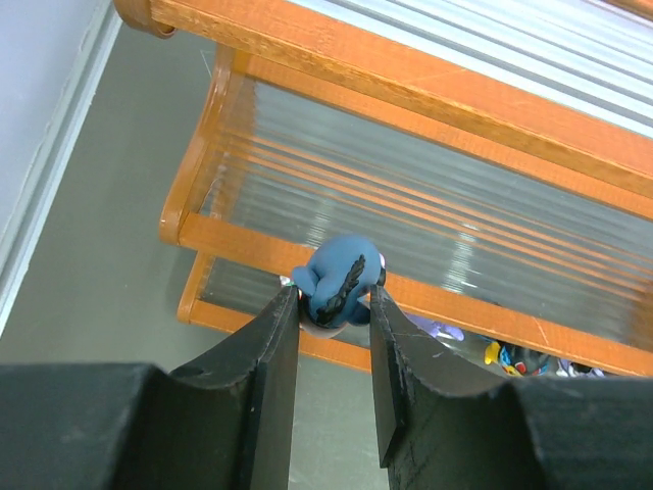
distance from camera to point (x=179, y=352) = 36.4 cm.
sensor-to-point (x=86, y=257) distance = 36.8 cm.
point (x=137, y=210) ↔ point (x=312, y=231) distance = 17.2 cm.
